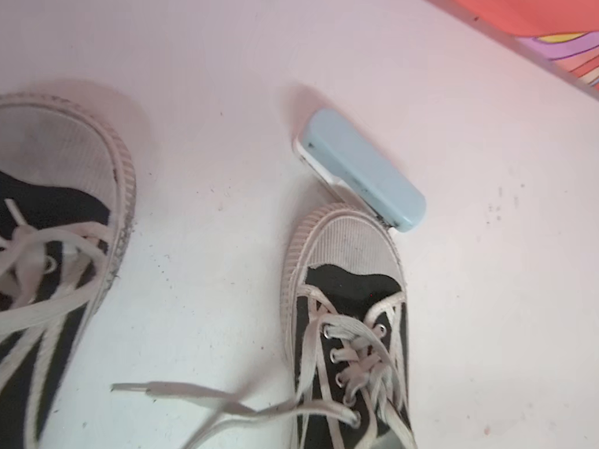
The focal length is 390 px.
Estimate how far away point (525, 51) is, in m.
0.456
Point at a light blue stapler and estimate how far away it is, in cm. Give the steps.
Pixel: (359, 169)
Edge pixels: (305, 121), (415, 227)
Apparent span = sqrt((415 - 305)^2 + (227 - 121)^2) = 153 px
Real span: about 10.3 cm
Depth = focal length * real span / apparent span = 390 * 10.3 / 153 = 26.3 cm
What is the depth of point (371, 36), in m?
0.342
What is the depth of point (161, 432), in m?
0.236
